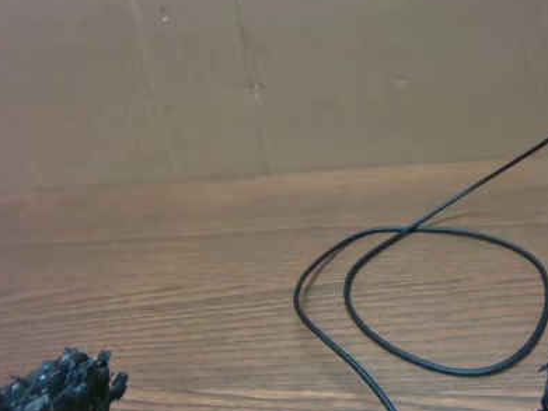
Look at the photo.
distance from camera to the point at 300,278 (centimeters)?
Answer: It's about 41.1 cm away.
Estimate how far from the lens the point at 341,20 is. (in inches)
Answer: It's about 21.6 in away.
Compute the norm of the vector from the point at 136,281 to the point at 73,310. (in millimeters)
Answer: approx 61 mm
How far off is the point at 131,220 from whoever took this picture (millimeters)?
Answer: Close to 604 mm.
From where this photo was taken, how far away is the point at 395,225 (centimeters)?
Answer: Its depth is about 47.7 cm.
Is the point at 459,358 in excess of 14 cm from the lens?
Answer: Yep
